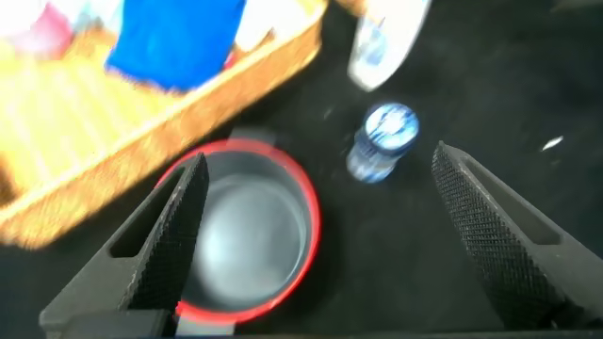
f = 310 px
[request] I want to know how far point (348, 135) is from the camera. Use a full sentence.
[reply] In this image, the depth of point (348, 135) is roughly 35.1 cm.
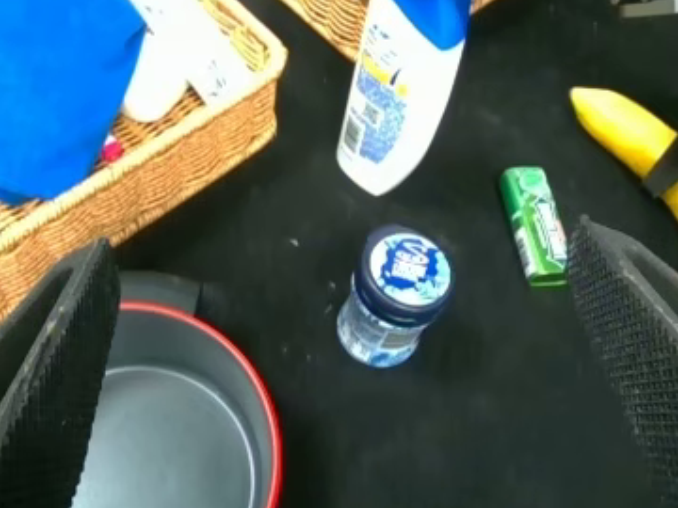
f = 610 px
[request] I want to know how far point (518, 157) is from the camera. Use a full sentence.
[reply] In this image, the depth of point (518, 157) is roughly 45.3 cm.
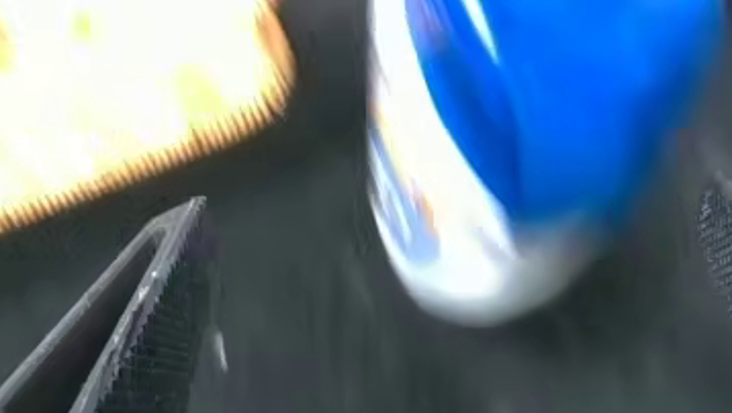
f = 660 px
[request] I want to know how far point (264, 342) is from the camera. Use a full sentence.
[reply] In this image, the depth of point (264, 342) is roughly 22.0 cm.
